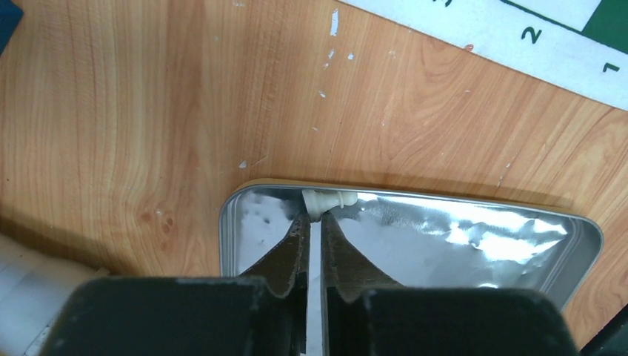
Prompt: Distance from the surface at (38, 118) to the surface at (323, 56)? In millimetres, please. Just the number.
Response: 122

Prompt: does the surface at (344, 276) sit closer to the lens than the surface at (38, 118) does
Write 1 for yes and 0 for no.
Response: 1

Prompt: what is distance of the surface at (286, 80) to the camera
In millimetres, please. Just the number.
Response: 127

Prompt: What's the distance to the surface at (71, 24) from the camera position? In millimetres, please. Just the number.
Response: 117

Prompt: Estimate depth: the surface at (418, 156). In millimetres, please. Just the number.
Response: 144

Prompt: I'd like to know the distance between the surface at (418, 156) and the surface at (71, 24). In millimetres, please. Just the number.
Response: 146

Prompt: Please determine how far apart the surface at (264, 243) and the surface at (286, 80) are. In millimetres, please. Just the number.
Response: 82

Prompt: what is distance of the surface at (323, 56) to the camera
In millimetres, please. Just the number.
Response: 123

